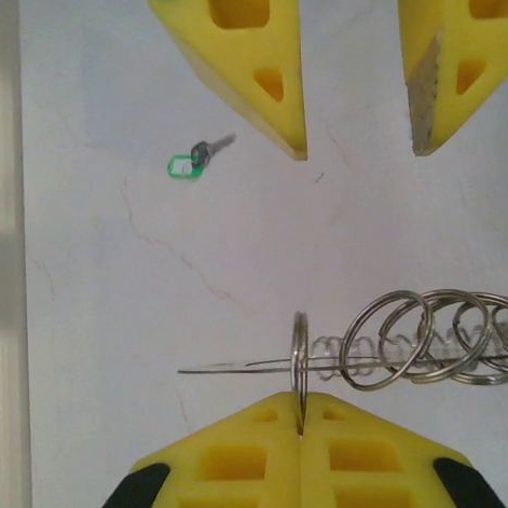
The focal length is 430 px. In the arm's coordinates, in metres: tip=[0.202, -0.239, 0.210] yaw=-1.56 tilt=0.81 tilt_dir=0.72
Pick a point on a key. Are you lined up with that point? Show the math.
Key: at (196, 161)
Going straight down, the gripper lands at: (486, 349)
Error right in the image ~ -0.239 m
Error up in the image ~ 0.166 m
Image right, in the arm's axes = (cos(yaw), sin(yaw)) = (cos(-1.56), sin(-1.56)) = (0.011, -1.000)
Image up, in the arm's axes = (-sin(yaw), cos(yaw)) = (1.000, 0.011)
Move = error right * image right + error up * image up = -0.239 * (0.011, -1.000) + 0.166 * (1.000, 0.011) = (0.163, 0.241) m
New position = tip + move = (0.202, -0.239) + (0.163, 0.241) = (0.365, 0.002) m
Length of the move = sqrt(0.163**2 + 0.241**2) = 0.291 m
Lined up (within 0.02 m)? 0.291 >= 0.02, so no
